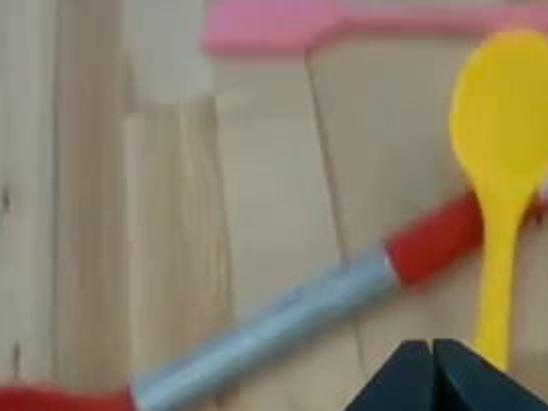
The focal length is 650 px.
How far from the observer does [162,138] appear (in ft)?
1.010

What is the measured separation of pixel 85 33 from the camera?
0.353m

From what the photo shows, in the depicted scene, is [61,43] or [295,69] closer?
[295,69]

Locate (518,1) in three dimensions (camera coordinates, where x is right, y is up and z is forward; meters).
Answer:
(0.109, 0.092, 0.286)

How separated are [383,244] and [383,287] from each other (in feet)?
0.051

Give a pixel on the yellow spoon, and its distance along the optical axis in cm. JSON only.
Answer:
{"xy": [506, 99], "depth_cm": 22.9}

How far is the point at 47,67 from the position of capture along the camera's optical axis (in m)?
0.350

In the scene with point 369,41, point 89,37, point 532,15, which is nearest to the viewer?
point 532,15

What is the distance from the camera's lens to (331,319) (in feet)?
0.767

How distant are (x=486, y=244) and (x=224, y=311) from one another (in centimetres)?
10.5

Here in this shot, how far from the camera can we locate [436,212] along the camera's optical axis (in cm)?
23.5

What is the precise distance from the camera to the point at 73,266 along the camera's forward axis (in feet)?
0.953

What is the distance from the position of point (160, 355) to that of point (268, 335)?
0.050 metres

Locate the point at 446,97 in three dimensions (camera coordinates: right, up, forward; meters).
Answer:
(0.073, 0.046, 0.274)

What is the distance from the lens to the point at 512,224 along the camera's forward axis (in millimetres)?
215

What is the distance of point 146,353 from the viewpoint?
262mm

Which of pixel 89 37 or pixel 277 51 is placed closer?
pixel 277 51

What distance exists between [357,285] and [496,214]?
0.055 meters
